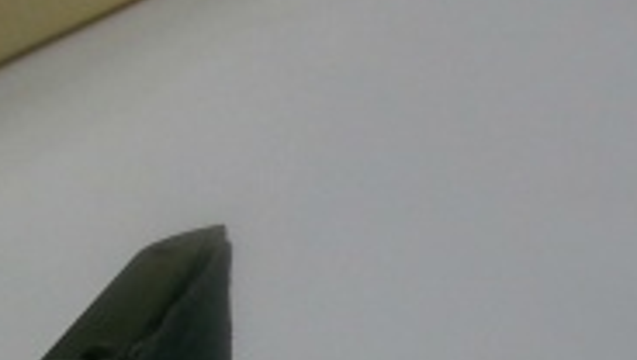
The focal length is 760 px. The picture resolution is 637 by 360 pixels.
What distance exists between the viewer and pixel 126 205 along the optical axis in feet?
1.058

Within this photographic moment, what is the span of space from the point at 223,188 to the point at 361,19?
0.523ft

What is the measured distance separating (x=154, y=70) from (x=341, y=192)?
0.164m

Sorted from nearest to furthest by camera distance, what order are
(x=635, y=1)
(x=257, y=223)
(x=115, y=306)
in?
(x=115, y=306) → (x=257, y=223) → (x=635, y=1)

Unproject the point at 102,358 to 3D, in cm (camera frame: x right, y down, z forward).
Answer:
(-2.0, 1.7, 7.0)

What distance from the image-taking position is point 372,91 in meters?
0.364

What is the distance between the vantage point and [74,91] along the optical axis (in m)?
0.415

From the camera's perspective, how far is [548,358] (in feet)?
0.720

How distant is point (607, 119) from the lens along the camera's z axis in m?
0.314

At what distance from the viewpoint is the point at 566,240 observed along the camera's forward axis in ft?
0.848

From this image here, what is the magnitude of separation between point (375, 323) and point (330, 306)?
0.060ft

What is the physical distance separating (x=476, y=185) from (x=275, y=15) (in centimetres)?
20.7

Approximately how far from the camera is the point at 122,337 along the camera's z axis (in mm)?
74

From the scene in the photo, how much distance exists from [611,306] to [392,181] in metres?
0.104

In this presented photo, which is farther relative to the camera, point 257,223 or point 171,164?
point 171,164

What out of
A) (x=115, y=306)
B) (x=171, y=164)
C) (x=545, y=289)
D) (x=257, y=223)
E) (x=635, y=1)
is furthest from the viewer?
(x=635, y=1)

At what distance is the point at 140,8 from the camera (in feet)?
1.620

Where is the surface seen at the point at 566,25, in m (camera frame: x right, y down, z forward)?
(0.128, -0.079, 0.386)

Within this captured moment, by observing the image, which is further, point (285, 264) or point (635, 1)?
point (635, 1)

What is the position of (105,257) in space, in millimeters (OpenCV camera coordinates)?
(-82, 31, 296)

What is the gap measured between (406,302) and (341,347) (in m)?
0.028

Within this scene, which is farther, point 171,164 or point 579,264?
point 171,164

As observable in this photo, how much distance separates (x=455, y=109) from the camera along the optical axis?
0.339 metres
